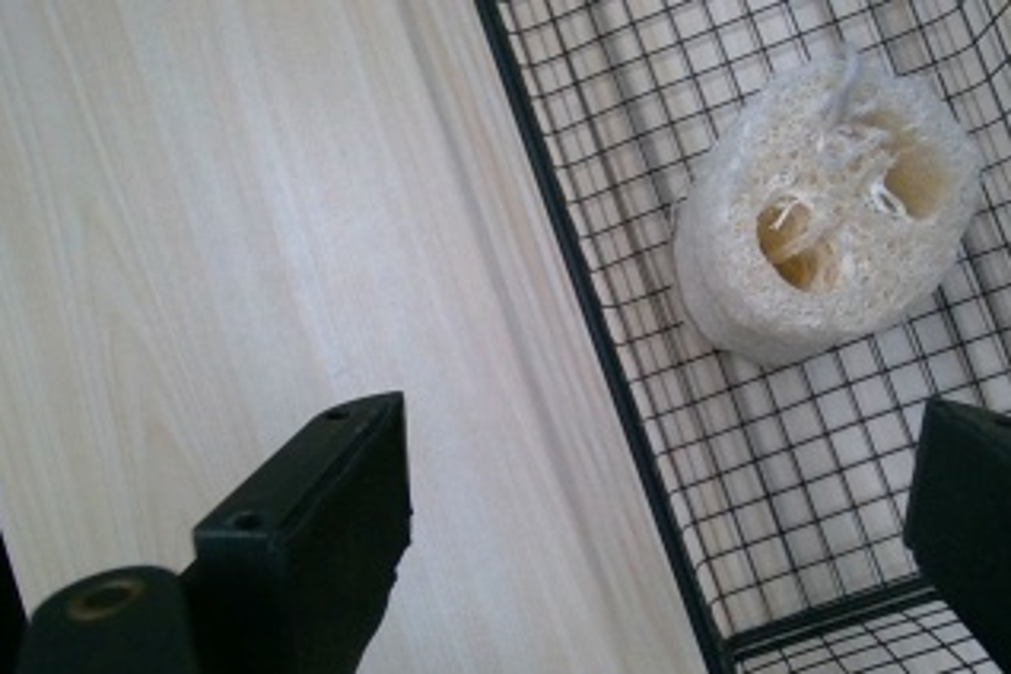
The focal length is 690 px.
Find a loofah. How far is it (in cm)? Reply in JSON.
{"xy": [831, 201], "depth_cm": 15.7}
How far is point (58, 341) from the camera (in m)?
0.257
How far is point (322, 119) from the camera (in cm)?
25.2
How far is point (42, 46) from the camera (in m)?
0.264
